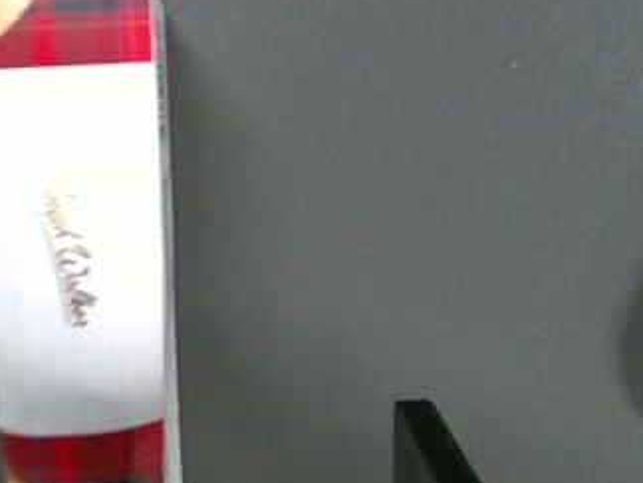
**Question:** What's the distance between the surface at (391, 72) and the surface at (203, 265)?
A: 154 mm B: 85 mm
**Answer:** B

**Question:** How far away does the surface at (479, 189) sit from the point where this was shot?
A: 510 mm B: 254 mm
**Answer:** B

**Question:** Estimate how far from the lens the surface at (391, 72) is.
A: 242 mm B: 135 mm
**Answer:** A

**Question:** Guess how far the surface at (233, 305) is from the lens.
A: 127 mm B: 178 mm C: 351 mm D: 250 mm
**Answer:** D

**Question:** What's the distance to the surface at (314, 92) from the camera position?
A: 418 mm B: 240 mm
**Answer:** B

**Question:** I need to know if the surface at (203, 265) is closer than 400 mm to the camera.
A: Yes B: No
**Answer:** A

